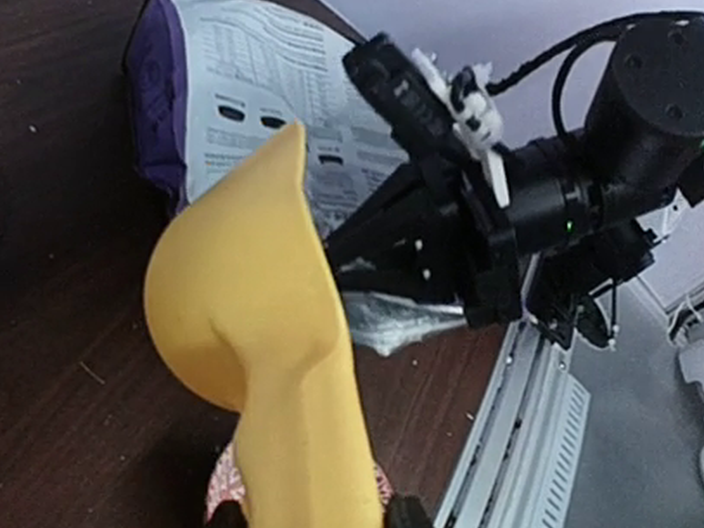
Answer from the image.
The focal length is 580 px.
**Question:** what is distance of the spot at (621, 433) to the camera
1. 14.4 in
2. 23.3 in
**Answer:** 2.

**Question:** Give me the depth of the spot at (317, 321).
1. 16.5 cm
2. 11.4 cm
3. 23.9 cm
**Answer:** 2.

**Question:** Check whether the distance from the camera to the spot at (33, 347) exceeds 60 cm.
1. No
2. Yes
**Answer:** 1.

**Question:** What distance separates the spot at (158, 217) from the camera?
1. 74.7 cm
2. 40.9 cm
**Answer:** 2.

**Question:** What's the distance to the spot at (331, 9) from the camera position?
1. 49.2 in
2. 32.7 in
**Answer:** 2.

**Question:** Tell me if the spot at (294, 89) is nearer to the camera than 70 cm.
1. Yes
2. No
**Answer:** 1.

